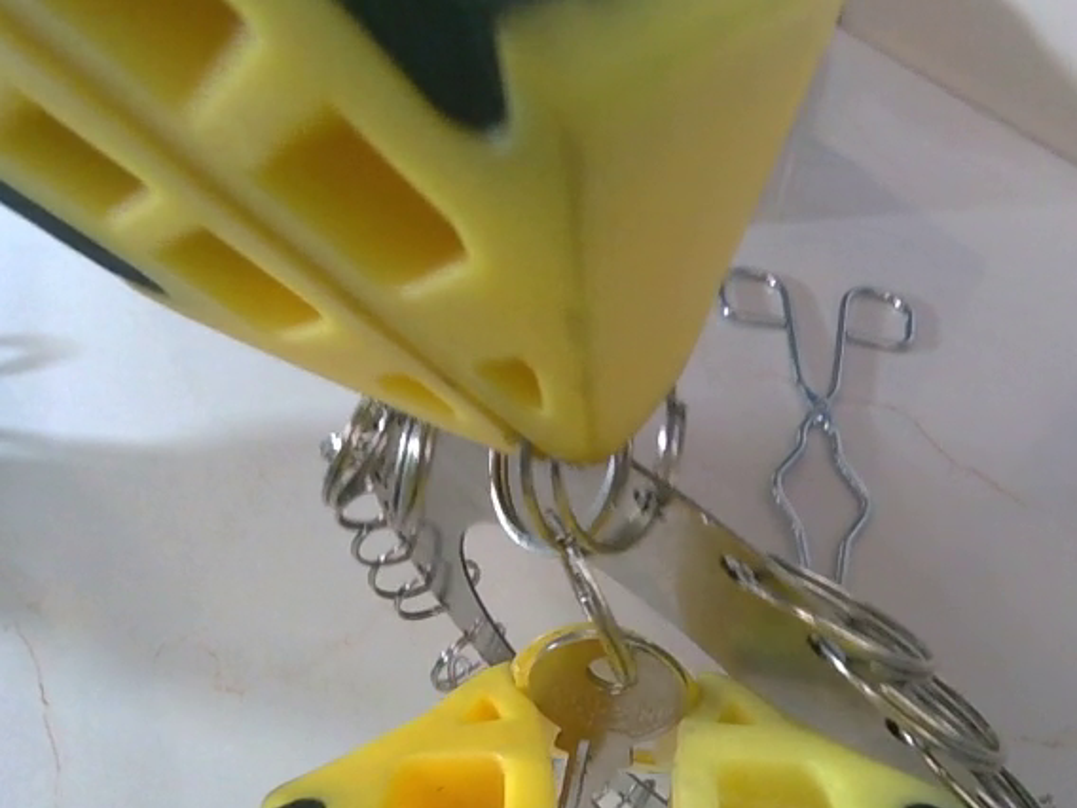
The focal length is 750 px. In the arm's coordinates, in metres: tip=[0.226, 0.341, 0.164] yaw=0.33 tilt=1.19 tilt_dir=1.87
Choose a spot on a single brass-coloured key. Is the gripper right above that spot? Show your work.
Single brass-coloured key: at (611, 693)
Where the gripper would land: (613, 721)
Error right in the picture: about -0.001 m
Error up in the picture: about 0.001 m
Picture right, in the arm's axes = (cos(yaw), sin(yaw)) = (cos(0.33), sin(0.33)) = (0.946, 0.324)
Picture up, in the arm's axes = (-sin(yaw), cos(yaw)) = (-0.324, 0.946)
Move = error right * picture right + error up * picture up = -0.001 * (0.946, 0.324) + 0.001 * (-0.324, 0.946) = (-0.001, 0.001) m
New position = tip + move = (0.226, 0.341) + (-0.001, 0.001) = (0.225, 0.342) m
Distance to move = sqrt((-0.001)^2 + 0.001^2) = 0.001 m
Lined up (within 0.02 m)? 0.001 < 0.02, so yes
